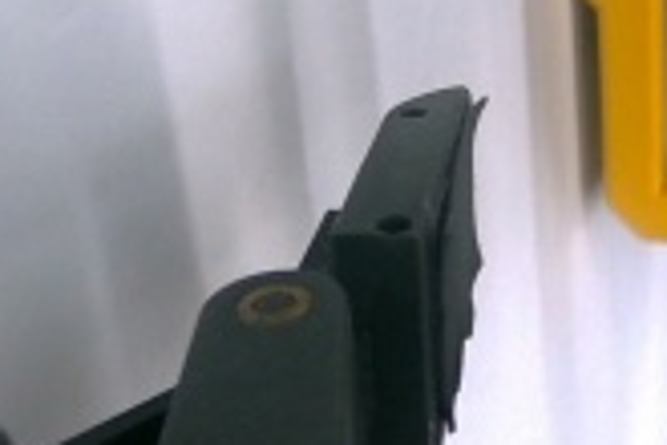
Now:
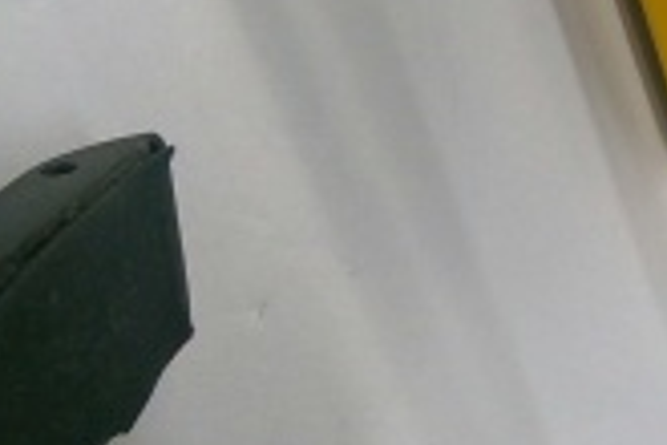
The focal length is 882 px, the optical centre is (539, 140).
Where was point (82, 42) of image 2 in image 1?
[107, 56]
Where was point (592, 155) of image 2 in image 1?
[523, 202]
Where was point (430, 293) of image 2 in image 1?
hidden
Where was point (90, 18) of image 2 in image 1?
[120, 28]
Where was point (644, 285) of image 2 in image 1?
[536, 333]
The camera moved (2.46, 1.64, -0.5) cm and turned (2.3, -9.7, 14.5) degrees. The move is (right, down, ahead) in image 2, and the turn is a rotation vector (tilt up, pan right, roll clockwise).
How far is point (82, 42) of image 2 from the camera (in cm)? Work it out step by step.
Same point in image 1: (107, 56)
Lens distortion: small
With the camera's turn undone = (107, 56) rotated by (-2.3, 9.7, -14.5) degrees = (276, 181)
Shift in x = 276 - 82 = 194 px
Pixels from centre = 276 - 539 = -263 px
Depth = (focal length * move right - pixels from centre * move ahead) / shift = (882 * 2.46 - (-263) * (-0.5)) / 194 = (2169.72 - 131.5) / 194 = 2038.22 / 194 = 10.5 cm
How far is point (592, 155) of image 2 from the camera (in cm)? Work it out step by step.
Same point in image 1: (523, 202)
Lens distortion: small
With the camera's turn undone = (523, 202) rotated by (-2.3, 9.7, -14.5) degrees = (693, 221)
Shift in x = 693 - 592 = 101 px
Pixels from centre = 693 - 539 = 154 px
Depth = (focal length * move right - pixels from centre * move ahead) / shift = (882 * 2.46 - 154 * (-0.5)) / 101 = (2169.72 - (-77)) / 101 = 2246.72 / 101 = 22.2 cm
